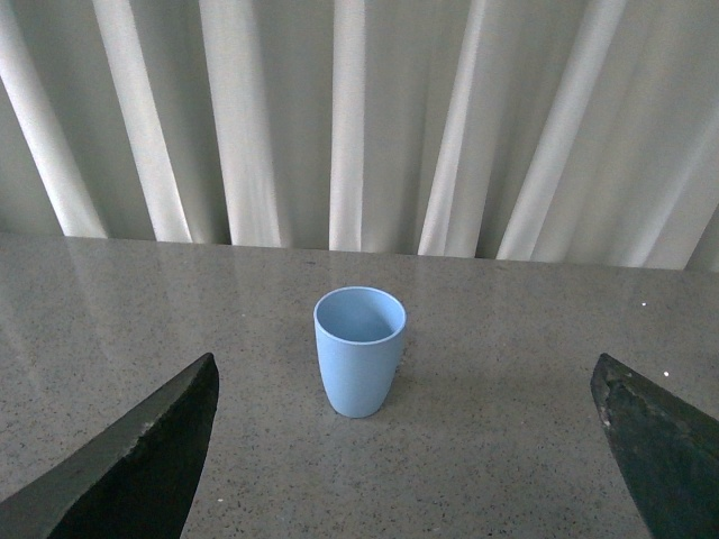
The spot at pixel (427, 61) closer than the spot at pixel (527, 509)? (Y/N)
Answer:
N
Which of the spot at pixel (611, 340) and the spot at pixel (236, 454) is at the front, depth-wise?
Answer:
The spot at pixel (236, 454)
Judging from the image, how far is the spot at pixel (389, 234) from the spot at pixel (427, 61), in centimetres?
Answer:
24.2 centimetres
